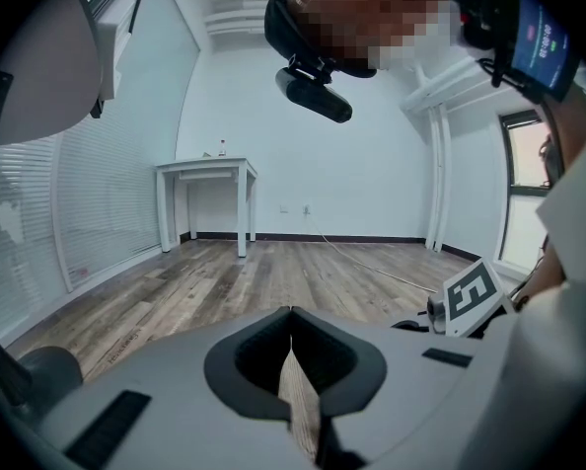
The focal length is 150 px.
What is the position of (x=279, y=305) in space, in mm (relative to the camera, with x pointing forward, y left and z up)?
(590, 54, -296)

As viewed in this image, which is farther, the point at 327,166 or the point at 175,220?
the point at 327,166

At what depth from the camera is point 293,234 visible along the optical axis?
169.8 centimetres

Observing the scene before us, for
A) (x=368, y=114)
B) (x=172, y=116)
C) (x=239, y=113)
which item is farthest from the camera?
(x=368, y=114)

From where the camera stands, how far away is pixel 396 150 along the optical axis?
5.234ft

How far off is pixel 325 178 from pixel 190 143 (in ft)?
5.132

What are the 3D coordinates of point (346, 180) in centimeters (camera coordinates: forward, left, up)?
(162.5, -62.9, 63.6)

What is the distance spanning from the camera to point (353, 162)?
1.586 m

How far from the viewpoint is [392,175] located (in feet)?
5.453

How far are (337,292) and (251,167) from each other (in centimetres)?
114.0

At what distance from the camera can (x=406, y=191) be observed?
1728 mm

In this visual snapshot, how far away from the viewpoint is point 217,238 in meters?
1.602

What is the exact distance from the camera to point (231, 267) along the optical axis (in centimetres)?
92.5

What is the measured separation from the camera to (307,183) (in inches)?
62.63

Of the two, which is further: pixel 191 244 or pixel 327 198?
pixel 327 198

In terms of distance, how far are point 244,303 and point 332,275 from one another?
0.554 metres

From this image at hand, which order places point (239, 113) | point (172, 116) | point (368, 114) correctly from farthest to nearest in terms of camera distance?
point (368, 114)
point (239, 113)
point (172, 116)

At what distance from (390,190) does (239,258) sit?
1934 millimetres

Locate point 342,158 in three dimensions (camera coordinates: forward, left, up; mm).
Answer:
(1564, -580, 881)

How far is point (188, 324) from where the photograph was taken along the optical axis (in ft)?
1.360

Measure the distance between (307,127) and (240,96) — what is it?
34.39 inches

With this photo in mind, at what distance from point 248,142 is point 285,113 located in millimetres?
547

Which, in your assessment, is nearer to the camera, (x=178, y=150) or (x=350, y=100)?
(x=178, y=150)
